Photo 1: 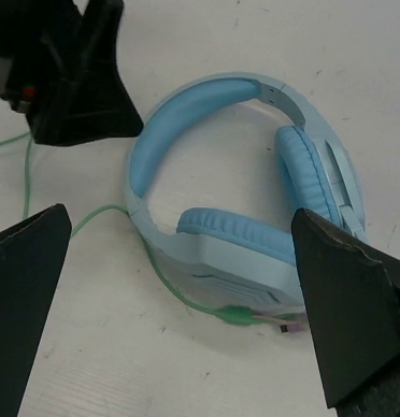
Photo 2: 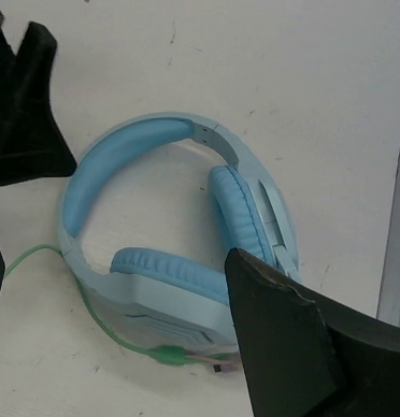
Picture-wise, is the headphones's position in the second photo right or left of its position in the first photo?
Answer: Left
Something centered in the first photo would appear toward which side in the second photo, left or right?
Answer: Left
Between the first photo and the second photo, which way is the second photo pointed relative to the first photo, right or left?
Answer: Right
